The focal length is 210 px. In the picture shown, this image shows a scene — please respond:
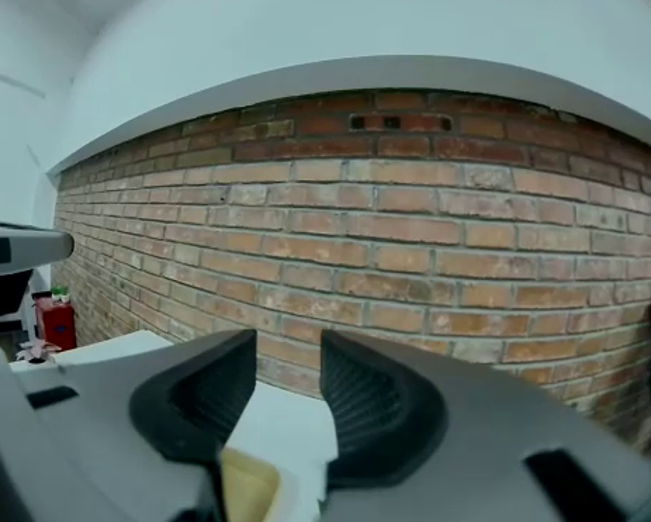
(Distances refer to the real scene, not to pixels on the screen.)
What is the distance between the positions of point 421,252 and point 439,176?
6.03 inches

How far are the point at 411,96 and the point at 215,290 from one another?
65.0cm

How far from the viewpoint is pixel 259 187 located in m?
0.457

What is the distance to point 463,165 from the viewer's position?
371 mm

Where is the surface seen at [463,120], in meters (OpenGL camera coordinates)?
(0.304, 0.280, -0.360)

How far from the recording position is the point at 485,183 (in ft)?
1.197

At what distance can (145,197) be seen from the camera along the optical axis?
545 mm

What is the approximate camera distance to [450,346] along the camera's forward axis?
39.6cm

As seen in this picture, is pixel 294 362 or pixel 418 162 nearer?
pixel 418 162

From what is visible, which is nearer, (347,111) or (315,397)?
(347,111)

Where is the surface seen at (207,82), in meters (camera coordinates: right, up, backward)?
(-0.248, 0.387, -0.317)

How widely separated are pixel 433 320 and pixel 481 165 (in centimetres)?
31.7

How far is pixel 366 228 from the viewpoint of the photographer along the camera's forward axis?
1.366 ft

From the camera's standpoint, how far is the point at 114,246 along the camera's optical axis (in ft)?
1.951

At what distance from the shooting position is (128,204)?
569mm

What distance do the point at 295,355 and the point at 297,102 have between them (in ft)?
1.945

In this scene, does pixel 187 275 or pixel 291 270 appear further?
pixel 187 275
